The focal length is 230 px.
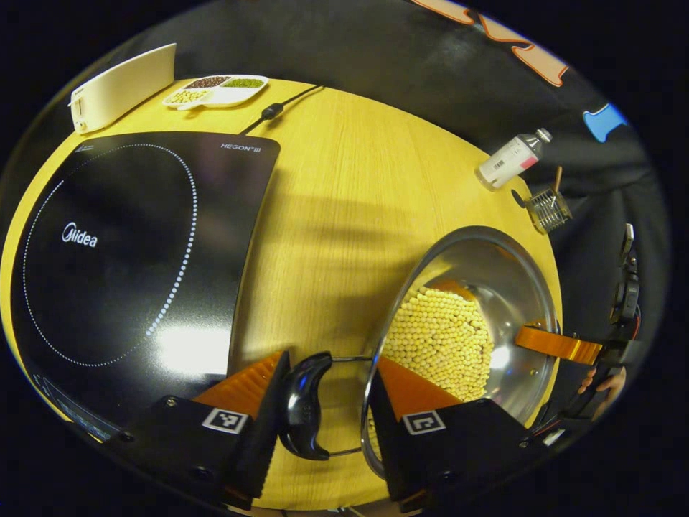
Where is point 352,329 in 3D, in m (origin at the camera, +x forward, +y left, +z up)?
(0.183, -0.007, -0.067)

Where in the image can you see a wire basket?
[547,208]

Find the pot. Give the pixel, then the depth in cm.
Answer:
(470, 333), 20.9 cm

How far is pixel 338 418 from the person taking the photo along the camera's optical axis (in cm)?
14.8

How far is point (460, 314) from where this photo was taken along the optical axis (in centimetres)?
21.4

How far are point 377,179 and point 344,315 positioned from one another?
0.183 metres

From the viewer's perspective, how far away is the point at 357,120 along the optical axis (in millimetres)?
304

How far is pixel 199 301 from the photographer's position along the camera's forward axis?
10.9cm

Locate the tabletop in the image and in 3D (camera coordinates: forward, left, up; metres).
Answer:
(336, 216), at (0.219, 0.007, 0.046)

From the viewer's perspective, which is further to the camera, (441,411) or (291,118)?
(291,118)

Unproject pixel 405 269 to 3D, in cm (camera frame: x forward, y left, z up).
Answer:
(22.4, -6.2, -1.2)

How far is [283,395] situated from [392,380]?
5.8 cm

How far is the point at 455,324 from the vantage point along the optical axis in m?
0.207

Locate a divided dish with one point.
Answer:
(214, 89)

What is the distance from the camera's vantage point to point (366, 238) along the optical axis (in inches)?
8.72

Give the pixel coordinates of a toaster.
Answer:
(117, 89)

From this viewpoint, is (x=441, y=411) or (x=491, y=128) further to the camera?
(x=491, y=128)

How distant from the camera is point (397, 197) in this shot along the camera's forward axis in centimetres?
25.9

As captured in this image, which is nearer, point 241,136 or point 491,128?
point 241,136

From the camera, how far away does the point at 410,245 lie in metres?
0.237

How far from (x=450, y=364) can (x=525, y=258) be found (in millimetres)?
142

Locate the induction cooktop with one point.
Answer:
(128,251)

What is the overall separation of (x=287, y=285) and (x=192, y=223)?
0.299 ft
